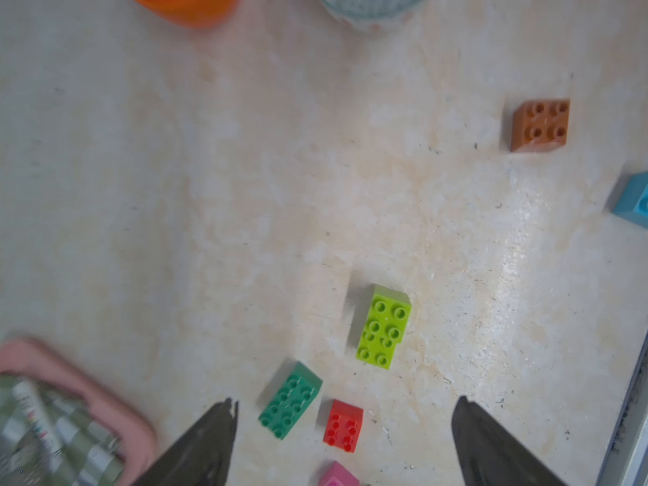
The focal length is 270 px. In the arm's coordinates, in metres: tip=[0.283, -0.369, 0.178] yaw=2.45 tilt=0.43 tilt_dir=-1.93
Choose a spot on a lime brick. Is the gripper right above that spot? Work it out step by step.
Lime brick: at (386, 321)
Going straight down, the gripper lands at: (362, 305)
Gap right in the picture ≈ 0.020 m
Gap up in the picture ≈ -0.005 m
Picture right, in the arm's axes = (cos(yaw), sin(yaw)) = (cos(2.45), sin(2.45)) = (-0.770, 0.638)
Picture up, in the arm's axes = (-sin(yaw), cos(yaw)) = (-0.638, -0.770)
Move = gap right × picture right + gap up × picture up = 0.020 × (-0.770, 0.638) + (-0.005) × (-0.638, -0.770) = (-0.012, 0.017) m
Target = tip + move = (0.283, -0.369) + (-0.012, 0.017) = (0.271, -0.352) m
Distance to move = √((-0.012)² + 0.017²) = 0.021 m
Lined up (within 0.02 m)? 0.021 ≥ 0.02, so no
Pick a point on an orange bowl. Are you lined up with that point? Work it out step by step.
Orange bowl: at (202, 15)
Going straight down, the gripper lands at: (362, 305)
Gap right in the picture ≈ -0.119 m
Gap up in the picture ≈ 0.214 m
Picture right, in the arm's axes = (cos(yaw), sin(yaw)) = (cos(2.45), sin(2.45)) = (-0.770, 0.638)
Picture up, in the arm's axes = (-sin(yaw), cos(yaw)) = (-0.638, -0.770)
Move = gap right × picture right + gap up × picture up = -0.119 × (-0.770, 0.638) + 0.214 × (-0.638, -0.770) = (-0.045, -0.241) m
Target = tip + move = (0.283, -0.369) + (-0.045, -0.241) = (0.238, -0.610) m
Distance to move = √((-0.045)² + (-0.241)²) = 0.245 m
Lined up (within 0.02 m)? 0.245 ≥ 0.02, so no
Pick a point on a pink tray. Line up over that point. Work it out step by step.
Pink tray: at (24, 357)
Going straight down, the gripper lands at: (362, 305)
Gap right in the picture ≈ -0.374 m
Gap up in the picture ≈ -0.064 m
Picture right, in the arm's axes = (cos(yaw), sin(yaw)) = (cos(2.45), sin(2.45)) = (-0.770, 0.638)
Picture up, in the arm's axes = (-sin(yaw), cos(yaw)) = (-0.638, -0.770)
Move = gap right × picture right + gap up × picture up = -0.374 × (-0.770, 0.638) + (-0.064) × (-0.638, -0.770) = (0.329, -0.189) m
Target = tip + move = (0.283, -0.369) + (0.329, -0.189) = (0.612, -0.558) m
Distance to move = √(0.329² + (-0.189)²) = 0.379 m
Lined up before the move (within 0.02 m)? 0.379 ≥ 0.02, so no
